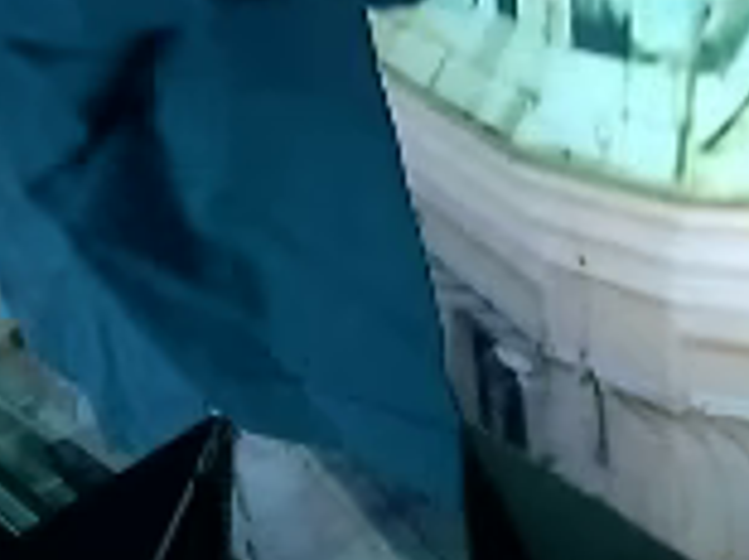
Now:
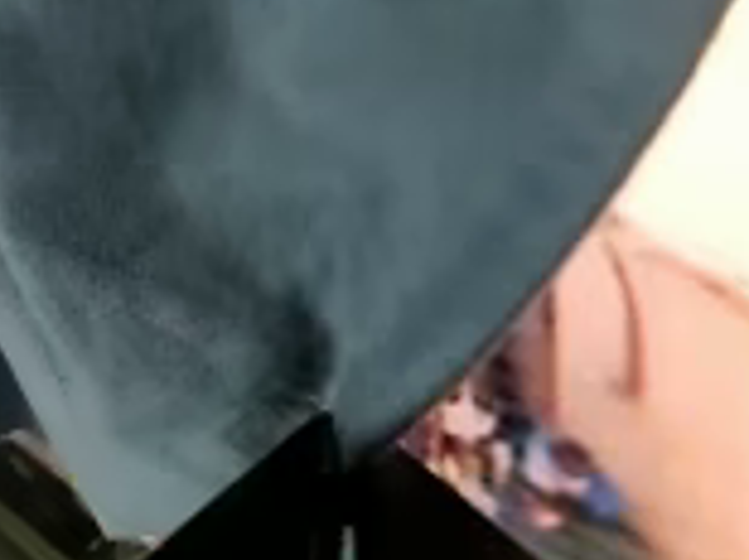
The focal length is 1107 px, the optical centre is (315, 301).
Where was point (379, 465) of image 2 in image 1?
on the gripper
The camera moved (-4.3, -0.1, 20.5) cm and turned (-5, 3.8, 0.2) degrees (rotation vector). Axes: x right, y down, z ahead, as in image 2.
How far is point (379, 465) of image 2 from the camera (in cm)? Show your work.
Same point in image 1: it moves with the camera, so can't triangulate
Depth by eye ≈ 17.4 cm
